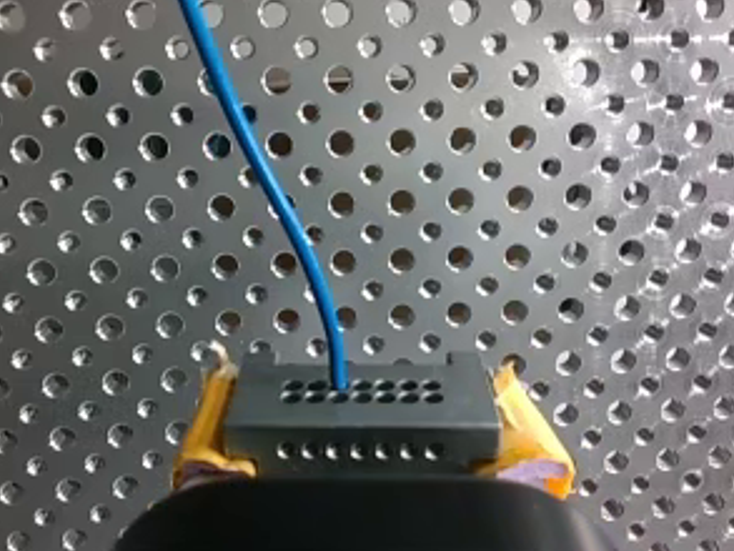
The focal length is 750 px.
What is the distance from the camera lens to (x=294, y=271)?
258 millimetres

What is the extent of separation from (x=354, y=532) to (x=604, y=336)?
217 millimetres

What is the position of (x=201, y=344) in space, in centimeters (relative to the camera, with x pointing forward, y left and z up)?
(26.1, 5.8, -2.4)

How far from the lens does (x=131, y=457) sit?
0.267 metres

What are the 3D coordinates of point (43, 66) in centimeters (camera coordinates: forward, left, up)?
(23.3, 10.0, 6.5)

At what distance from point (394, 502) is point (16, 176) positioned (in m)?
0.205

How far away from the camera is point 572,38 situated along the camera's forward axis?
0.810ft

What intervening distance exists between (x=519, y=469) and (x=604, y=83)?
175 mm

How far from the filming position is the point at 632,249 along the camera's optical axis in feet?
0.892

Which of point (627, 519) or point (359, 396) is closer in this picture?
point (359, 396)

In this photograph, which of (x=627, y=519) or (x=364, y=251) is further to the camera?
(x=627, y=519)

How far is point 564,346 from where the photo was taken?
27.2cm

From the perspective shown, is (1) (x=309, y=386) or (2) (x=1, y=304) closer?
(1) (x=309, y=386)

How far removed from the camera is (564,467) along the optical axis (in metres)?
0.116

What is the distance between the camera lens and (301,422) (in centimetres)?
11.1

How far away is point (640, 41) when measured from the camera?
0.818 ft

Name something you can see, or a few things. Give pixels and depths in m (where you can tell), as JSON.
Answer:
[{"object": "black connector", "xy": [364, 432], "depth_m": 0.110}, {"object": "table", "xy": [625, 219], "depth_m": 0.263}, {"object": "blue cable", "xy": [276, 204]}]

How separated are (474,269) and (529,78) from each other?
0.066m
